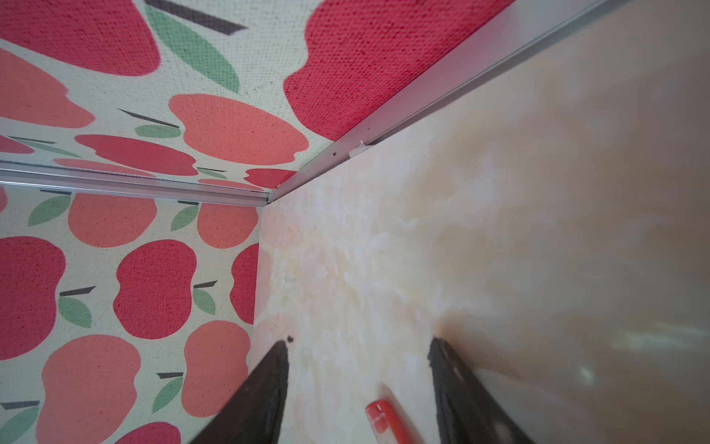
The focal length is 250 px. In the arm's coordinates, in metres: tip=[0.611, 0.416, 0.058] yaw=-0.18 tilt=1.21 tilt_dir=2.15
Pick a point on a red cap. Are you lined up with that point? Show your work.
Red cap: at (384, 421)
Going straight down, the gripper lands at: (418, 343)
Gap right in the picture ≈ -0.027 m
Gap up in the picture ≈ -0.036 m
Picture right, in the arm's axes = (cos(yaw), sin(yaw)) = (cos(-0.18), sin(-0.18)) = (0.984, -0.179)
Picture up, in the arm's axes = (-sin(yaw), cos(yaw)) = (0.179, 0.984)
Move = gap right × picture right + gap up × picture up = -0.027 × (0.984, -0.179) + (-0.036) × (0.179, 0.984) = (-0.033, -0.031) m
New position = tip + move = (0.611, 0.416) + (-0.033, -0.031) = (0.578, 0.385) m
Length of the move = √((-0.033)² + (-0.031)²) = 0.045 m
Lined up (within 0.02 m)? 0.045 ≥ 0.02, so no
